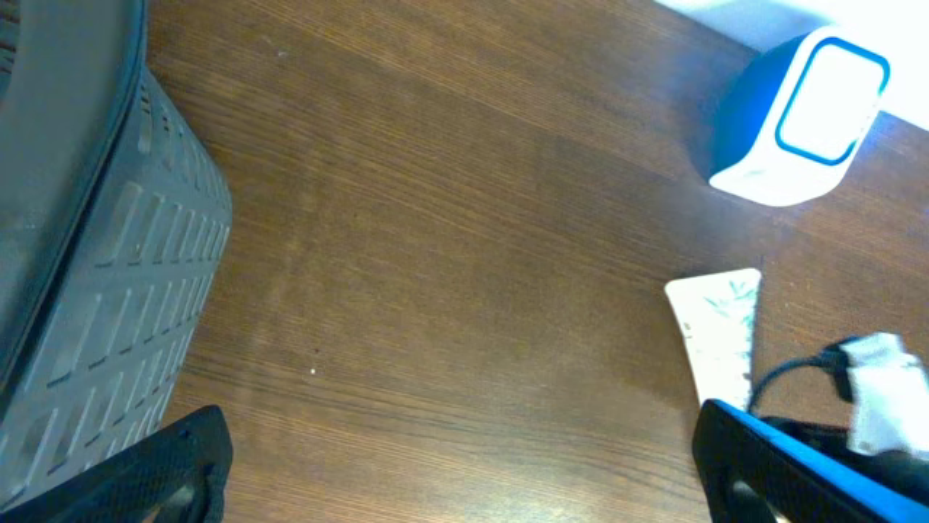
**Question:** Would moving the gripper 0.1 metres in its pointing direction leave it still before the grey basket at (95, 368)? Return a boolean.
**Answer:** false

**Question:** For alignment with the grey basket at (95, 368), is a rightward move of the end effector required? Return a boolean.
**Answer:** false

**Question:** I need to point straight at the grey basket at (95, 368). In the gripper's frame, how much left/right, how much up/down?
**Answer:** left: 0.128 metres, down: 0.032 metres

